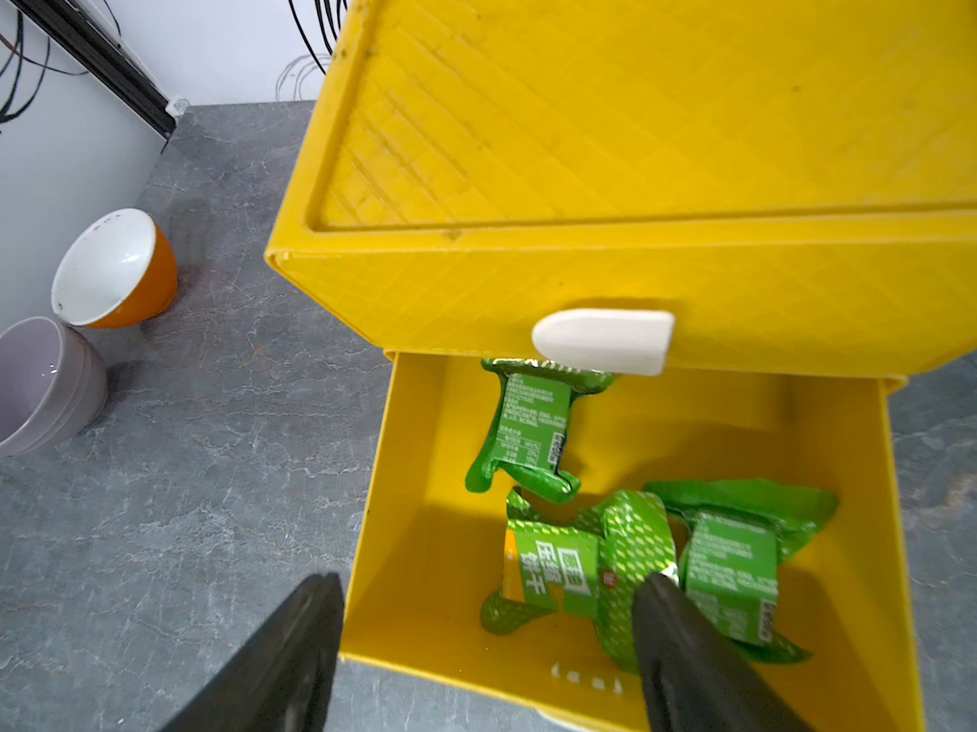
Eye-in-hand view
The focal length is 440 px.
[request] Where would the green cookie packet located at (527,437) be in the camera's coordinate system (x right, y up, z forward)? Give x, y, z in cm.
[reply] (2.0, -4.2, 21.3)
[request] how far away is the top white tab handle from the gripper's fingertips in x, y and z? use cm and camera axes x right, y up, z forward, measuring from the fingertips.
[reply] (3.5, 5.1, 2.8)
